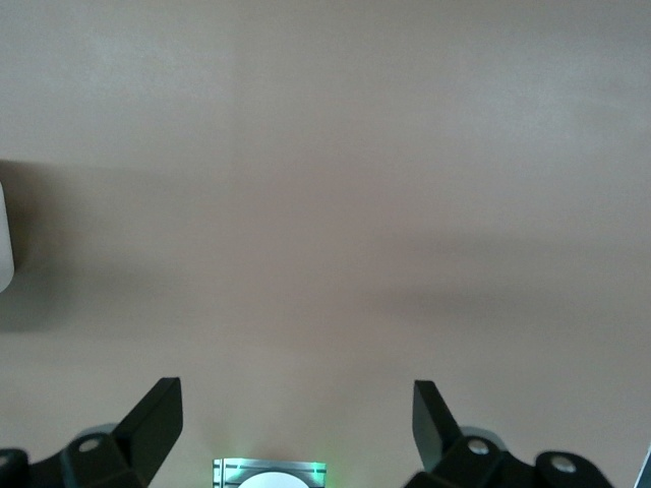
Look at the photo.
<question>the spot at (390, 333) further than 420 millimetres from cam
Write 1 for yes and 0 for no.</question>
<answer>1</answer>
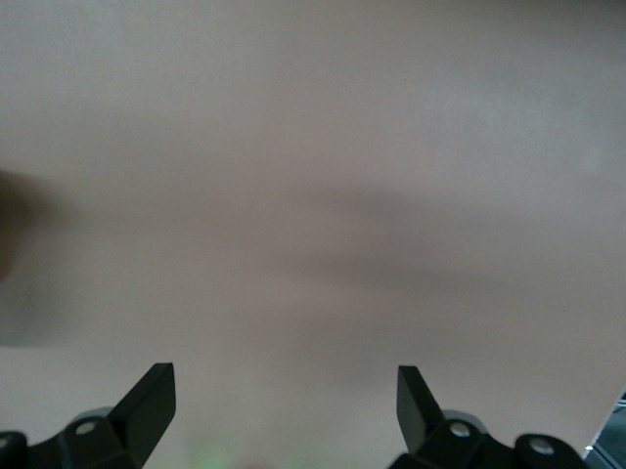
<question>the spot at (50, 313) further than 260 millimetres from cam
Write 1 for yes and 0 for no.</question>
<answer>1</answer>
